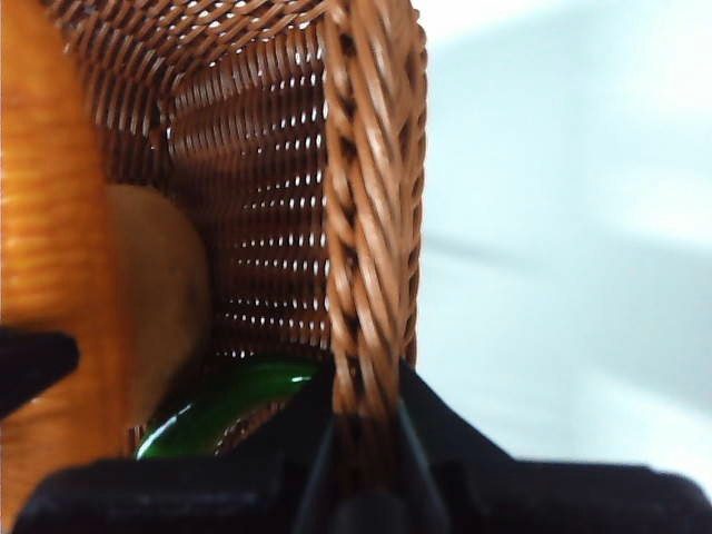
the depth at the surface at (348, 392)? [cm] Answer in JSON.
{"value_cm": 9.8}
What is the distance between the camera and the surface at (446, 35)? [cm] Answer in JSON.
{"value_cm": 34.5}
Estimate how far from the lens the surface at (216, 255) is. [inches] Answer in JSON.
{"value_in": 8.5}
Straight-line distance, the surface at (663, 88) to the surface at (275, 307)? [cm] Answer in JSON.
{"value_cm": 22.5}
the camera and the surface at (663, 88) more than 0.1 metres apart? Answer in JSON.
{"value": true}
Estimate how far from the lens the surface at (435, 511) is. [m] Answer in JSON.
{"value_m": 0.071}
